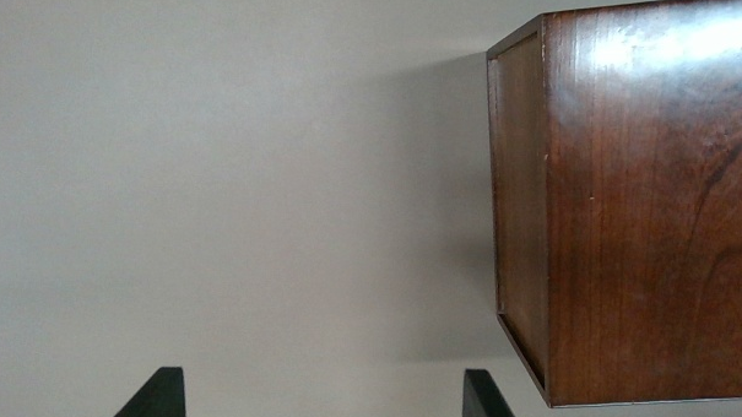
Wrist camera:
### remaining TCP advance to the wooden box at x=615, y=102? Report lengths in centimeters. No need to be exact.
Estimated 23 centimetres.

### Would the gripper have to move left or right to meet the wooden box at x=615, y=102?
Hmm, right.

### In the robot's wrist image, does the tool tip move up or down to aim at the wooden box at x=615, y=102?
Up, in the camera frame.

